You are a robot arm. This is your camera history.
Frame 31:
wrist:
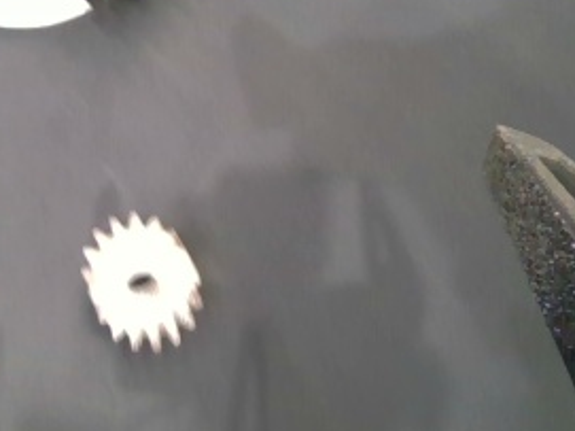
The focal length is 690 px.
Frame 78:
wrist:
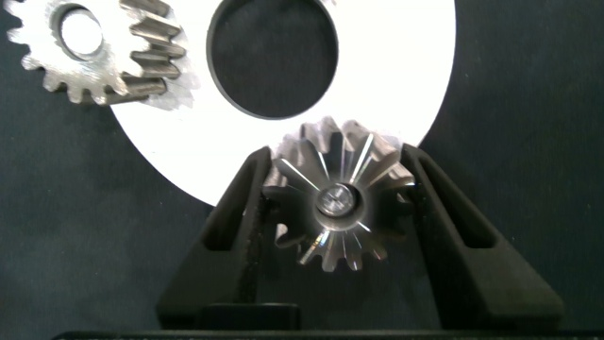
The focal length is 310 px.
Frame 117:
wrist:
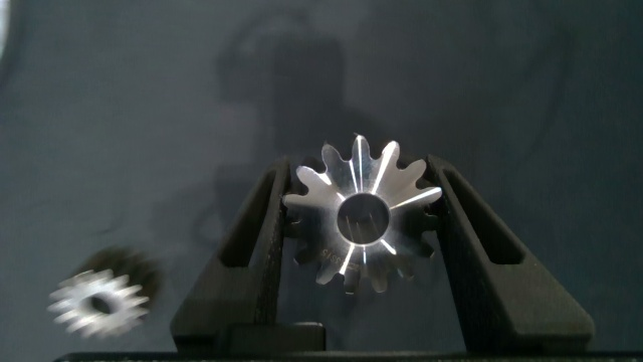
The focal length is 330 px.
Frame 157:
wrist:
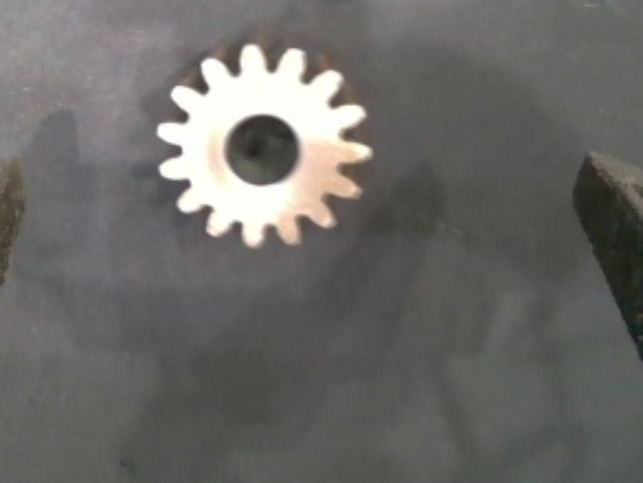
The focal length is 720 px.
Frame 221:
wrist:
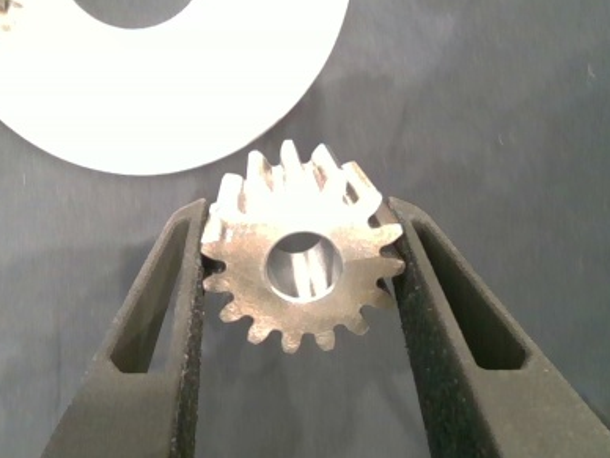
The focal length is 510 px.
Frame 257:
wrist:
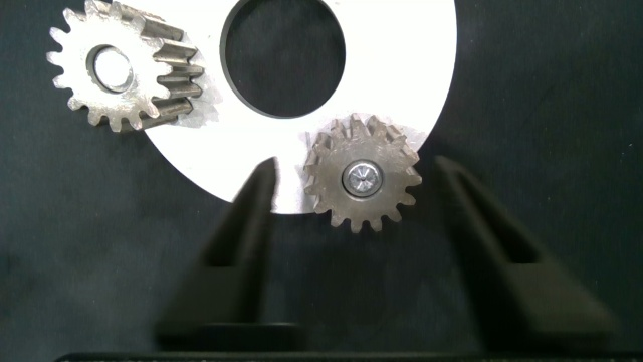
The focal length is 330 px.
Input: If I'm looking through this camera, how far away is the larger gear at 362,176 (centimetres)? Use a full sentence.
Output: The camera depth at the larger gear at 362,176 is 11.9 cm.
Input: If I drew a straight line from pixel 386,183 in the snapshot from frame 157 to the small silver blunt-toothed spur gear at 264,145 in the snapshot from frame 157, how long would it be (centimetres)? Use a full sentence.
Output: In the real scene, pixel 386,183 in the snapshot from frame 157 and the small silver blunt-toothed spur gear at 264,145 in the snapshot from frame 157 are separated by 3.7 cm, point to point.
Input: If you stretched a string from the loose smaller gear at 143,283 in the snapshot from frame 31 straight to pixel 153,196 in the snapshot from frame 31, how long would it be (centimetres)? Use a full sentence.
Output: The loose smaller gear at 143,283 in the snapshot from frame 31 and pixel 153,196 in the snapshot from frame 31 sit about 3.7 cm from each other.
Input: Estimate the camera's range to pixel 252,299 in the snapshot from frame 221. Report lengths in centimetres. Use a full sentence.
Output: Relative to the camera, pixel 252,299 in the snapshot from frame 221 sits at a depth of 10.6 cm.
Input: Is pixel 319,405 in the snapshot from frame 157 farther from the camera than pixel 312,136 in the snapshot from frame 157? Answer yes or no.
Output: yes
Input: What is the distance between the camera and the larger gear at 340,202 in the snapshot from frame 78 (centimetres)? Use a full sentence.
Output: The distance between the lens and the larger gear at 340,202 in the snapshot from frame 78 is 10.1 cm.
